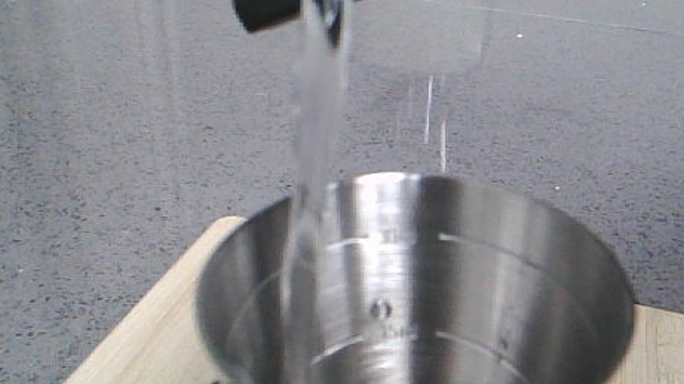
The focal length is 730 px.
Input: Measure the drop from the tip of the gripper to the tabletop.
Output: 5.0 in
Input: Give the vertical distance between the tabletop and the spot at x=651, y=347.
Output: 0.7 in
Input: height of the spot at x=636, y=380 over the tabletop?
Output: 0.7 in
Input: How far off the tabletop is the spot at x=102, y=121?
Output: 0.0 in
